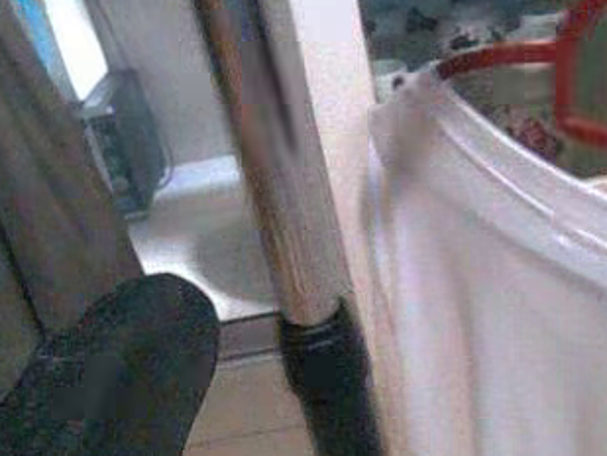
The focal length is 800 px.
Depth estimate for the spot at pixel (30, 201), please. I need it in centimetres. about 104.6 cm
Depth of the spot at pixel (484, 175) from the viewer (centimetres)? about 28.1 cm
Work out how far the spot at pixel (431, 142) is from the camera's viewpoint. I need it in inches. about 11.9 in
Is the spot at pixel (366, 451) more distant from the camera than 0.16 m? yep
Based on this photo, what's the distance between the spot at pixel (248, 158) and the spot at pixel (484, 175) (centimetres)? about 8.7 cm
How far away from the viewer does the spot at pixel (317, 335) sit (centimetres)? about 27.9 cm
